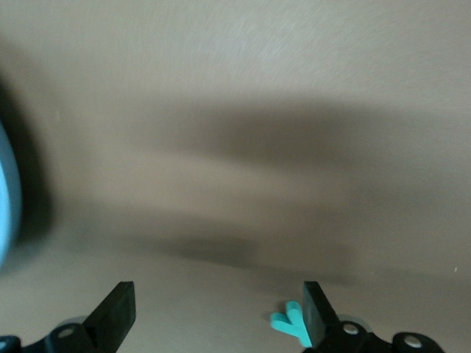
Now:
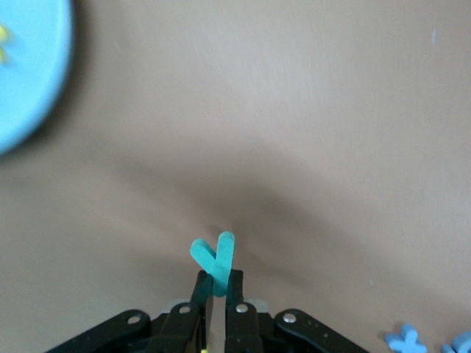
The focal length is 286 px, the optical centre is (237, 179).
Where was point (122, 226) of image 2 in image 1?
[154, 292]
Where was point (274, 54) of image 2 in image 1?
[226, 50]
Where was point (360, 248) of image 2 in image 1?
[428, 235]
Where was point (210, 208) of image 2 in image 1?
[231, 248]
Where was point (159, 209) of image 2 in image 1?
[180, 266]
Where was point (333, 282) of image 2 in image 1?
[406, 282]
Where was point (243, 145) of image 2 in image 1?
[237, 170]
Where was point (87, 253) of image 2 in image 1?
[135, 324]
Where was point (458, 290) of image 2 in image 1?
out of view
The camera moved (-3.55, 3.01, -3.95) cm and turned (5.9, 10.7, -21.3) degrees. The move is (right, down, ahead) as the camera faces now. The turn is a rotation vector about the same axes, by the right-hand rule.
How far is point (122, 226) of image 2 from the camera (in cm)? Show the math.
Match in image 1: (154, 292)
Lens distortion: small
With the camera's turn undone = (154, 292) rotated by (-5.9, -10.7, 21.3) degrees = (40, 285)
Shift in x = 40 - 122 = -82 px
Pixels from centre = 40 - 237 = -197 px
Depth = (focal length * move right - pixels from centre * move ahead) / shift = (286 * (-3.55) - (-197) * (-3.95)) / (-82) = (-1015.3 - 778.15) / (-82) = -1793.45 / (-82) = 21.9 cm
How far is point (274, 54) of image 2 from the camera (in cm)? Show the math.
Match in image 1: (226, 50)
Lens distortion: small
With the camera's turn undone = (226, 50) rotated by (-5.9, -10.7, 21.3) degrees = (216, 77)
Shift in x = 216 - 274 = -58 px
Pixels from centre = 216 - 237 = -21 px
Depth = (focal length * move right - pixels from centre * move ahead) / shift = (286 * (-3.55) - (-21) * (-3.95)) / (-58) = (-1015.3 - 82.95) / (-58) = -1098.25 / (-58) = 18.9 cm
